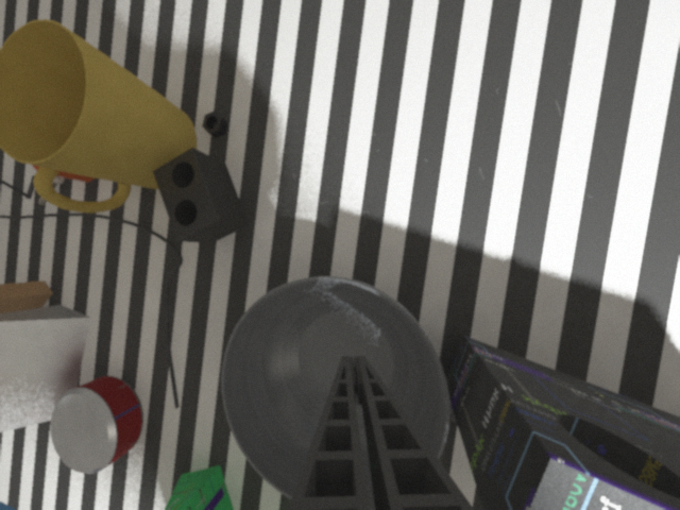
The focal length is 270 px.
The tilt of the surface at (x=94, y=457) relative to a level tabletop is 0°.
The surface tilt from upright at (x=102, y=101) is 1°.
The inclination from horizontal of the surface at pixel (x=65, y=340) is 63°.
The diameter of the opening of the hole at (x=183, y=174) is 0.9in.
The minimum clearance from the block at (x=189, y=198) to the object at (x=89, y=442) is 7.2in.
